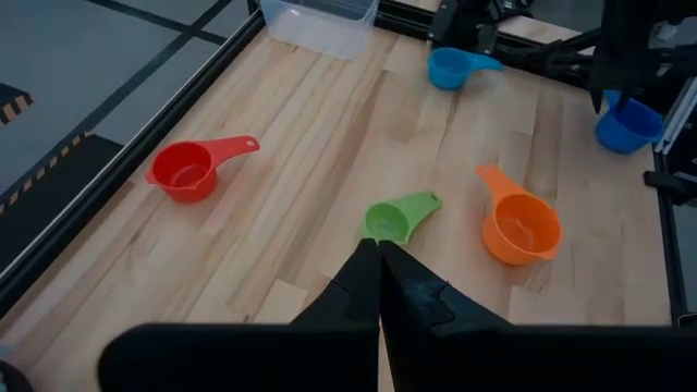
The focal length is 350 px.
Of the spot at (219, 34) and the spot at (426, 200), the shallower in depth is the spot at (426, 200).
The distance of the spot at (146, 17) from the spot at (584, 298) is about 2.438 metres.
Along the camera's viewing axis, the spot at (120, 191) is 0.467 metres out.
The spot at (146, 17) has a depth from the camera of 2.000 metres.
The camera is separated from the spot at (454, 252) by 0.459 metres.
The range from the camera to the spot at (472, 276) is 0.444 metres.
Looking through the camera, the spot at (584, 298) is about 0.438 metres away.
